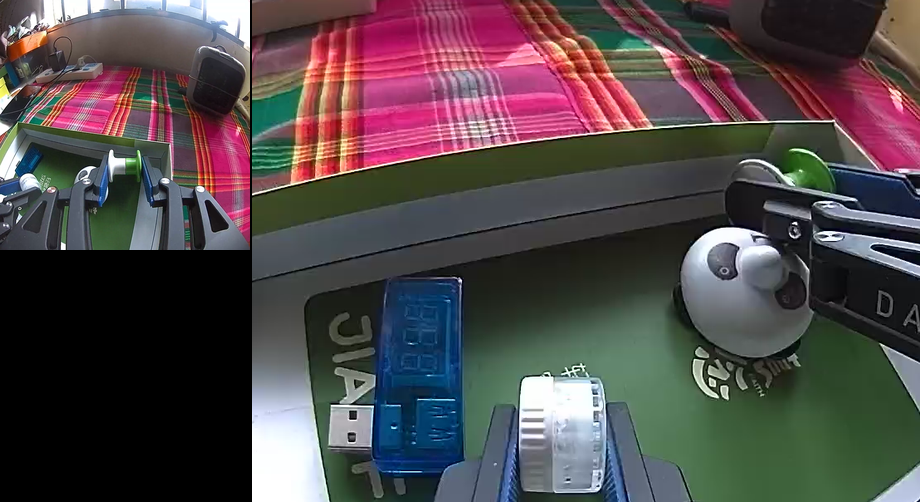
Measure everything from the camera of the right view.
| the blue USB meter seen at [420, 376]/the open box seen at [474, 188] closer to camera | The blue USB meter |
| the blue USB meter seen at [420, 376] width | 0.8 inches |
| Euclidean distance the blue USB meter seen at [420, 376] to the open box seen at [474, 188] | 2.4 inches |
